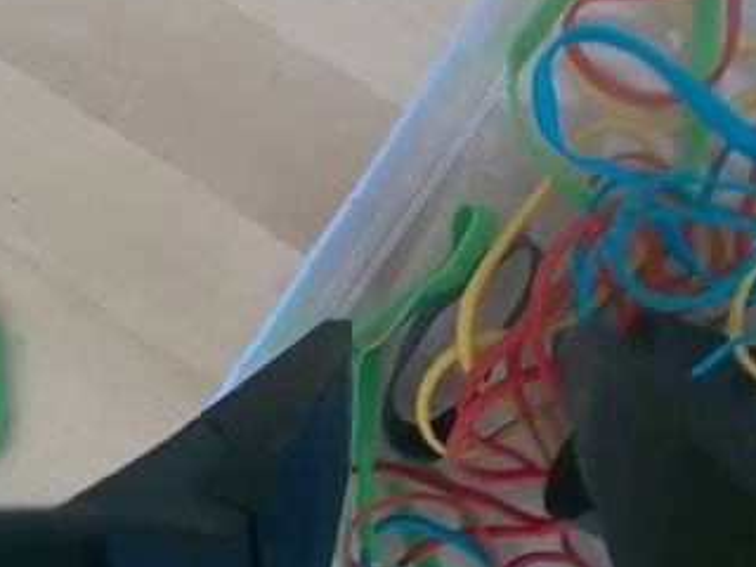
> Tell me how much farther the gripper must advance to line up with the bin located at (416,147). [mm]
100 mm.
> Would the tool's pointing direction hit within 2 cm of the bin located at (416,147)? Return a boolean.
True
